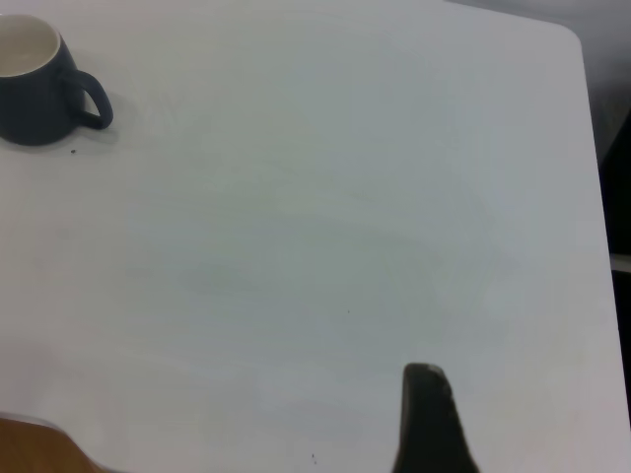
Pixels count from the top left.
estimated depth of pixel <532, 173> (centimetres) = 61.3
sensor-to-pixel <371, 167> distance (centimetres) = 59.7
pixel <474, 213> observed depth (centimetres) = 58.0
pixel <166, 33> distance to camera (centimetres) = 66.2
